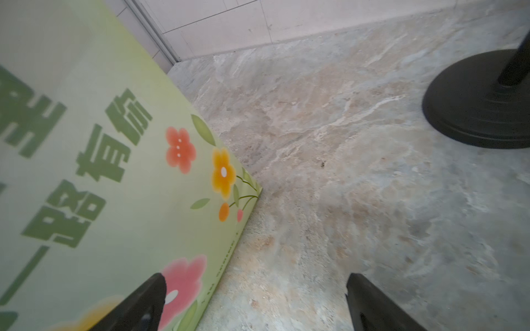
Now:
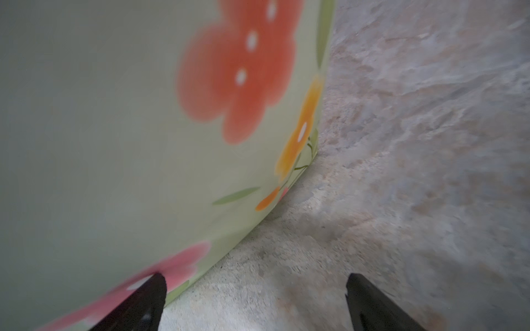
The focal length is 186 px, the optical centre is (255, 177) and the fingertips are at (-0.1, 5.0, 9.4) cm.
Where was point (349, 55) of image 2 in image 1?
[261, 108]
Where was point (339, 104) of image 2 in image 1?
[252, 139]
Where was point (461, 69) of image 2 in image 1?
[302, 125]
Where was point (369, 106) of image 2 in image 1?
[265, 141]
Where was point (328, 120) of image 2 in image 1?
[245, 147]
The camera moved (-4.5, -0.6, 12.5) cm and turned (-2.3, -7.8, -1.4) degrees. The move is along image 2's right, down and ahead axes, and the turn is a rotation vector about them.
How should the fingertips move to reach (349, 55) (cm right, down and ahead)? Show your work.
In image 1: (261, 108)
Lens distortion: small
Corrected for the turn = (261, 108) rotated by (2.3, 7.8, 1.4) degrees = (289, 99)
Parallax in x = 289 - 349 = -60 px
Pixels from centre = 289 - 255 = 34 px
Depth = (focal length * move right - pixels from centre * move ahead) / parallax = (186 * (-4.5) - 34 * 12.5) / (-60) = (-837 - 425) / (-60) = -1262 / (-60) = 21.0 cm
Right of the camera ~ 10.6 cm
Down from the camera ~ -13.0 cm
From the fingertips = (right, down, depth) - fingertips = (10.6, -13.0, 21.0) - (-0.1, 5.0, 9.4) = (10.7, -18.0, 11.6) cm
Between the fingers? no
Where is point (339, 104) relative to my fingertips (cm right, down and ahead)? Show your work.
In image 1: (252, 139)
Lens distortion: small
Corrected for the turn = (252, 139) rotated by (2.3, 7.8, 1.4) degrees = (279, 131)
Parallax in x = 279 - 339 = -60 px
Pixels from centre = 279 - 255 = 24 px
Depth = (focal length * move right - pixels from centre * move ahead) / parallax = (186 * (-4.5) - 24 * 12.5) / (-60) = (-837 - 300) / (-60) = -1137 / (-60) = 18.9 cm
Right of the camera ~ 8.5 cm
Down from the camera ~ -7.0 cm
From the fingertips = (right, down, depth) - fingertips = (8.5, -7.0, 18.9) - (-0.1, 5.0, 9.4) = (8.6, -12.0, 9.5) cm
Between the fingers? no
